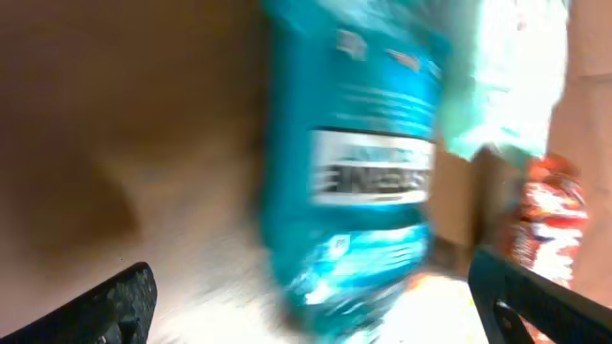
### What's the depth of the blurred teal packet @ [368, 182] in this frame? (in centimeters) Tell me briefly.
Maybe 11.4 cm.

### What's the left-right and up-down distance between where the gripper is pointing and the blurred teal packet @ [368, 182]? (in centimeters) Reply in plain English.
2.4 cm to the right and 2.0 cm up in the end effector's frame.

